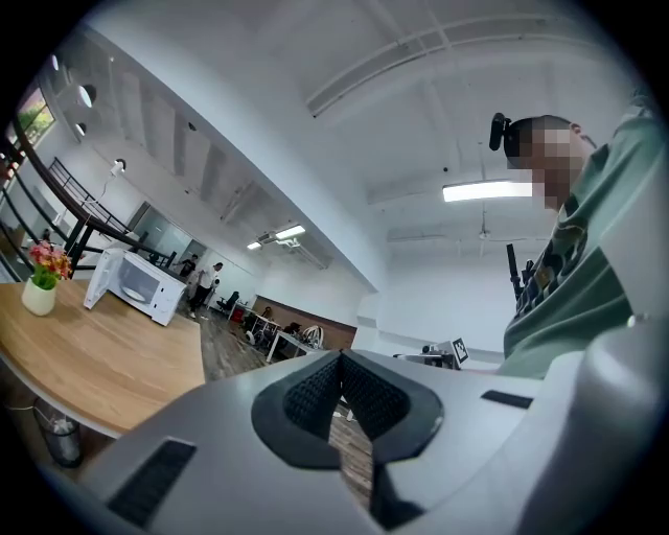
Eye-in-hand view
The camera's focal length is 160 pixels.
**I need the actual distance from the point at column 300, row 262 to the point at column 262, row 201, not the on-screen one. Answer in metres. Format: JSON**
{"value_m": 2.28}

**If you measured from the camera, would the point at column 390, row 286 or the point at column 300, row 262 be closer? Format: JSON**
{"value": "point at column 390, row 286"}

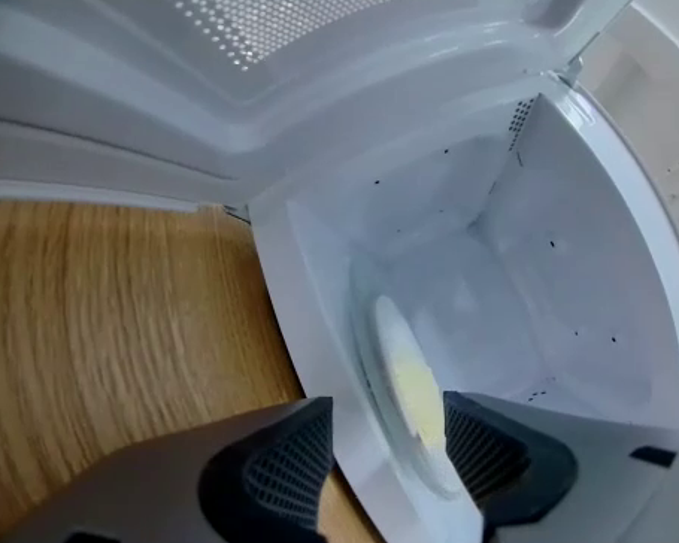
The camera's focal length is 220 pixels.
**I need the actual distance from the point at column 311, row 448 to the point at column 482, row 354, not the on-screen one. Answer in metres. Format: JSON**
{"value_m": 0.31}

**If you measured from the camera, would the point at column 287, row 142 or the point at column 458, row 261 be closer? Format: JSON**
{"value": "point at column 287, row 142"}

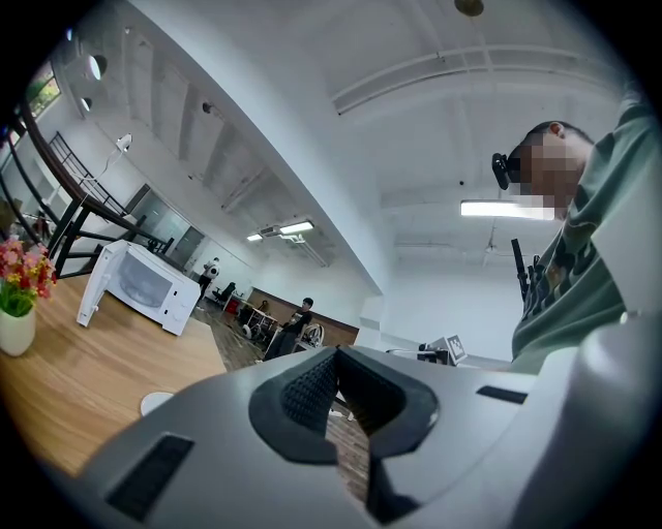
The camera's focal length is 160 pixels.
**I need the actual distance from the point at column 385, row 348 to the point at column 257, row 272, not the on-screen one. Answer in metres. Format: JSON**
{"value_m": 5.50}

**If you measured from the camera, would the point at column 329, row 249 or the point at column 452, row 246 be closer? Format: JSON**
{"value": "point at column 452, row 246"}

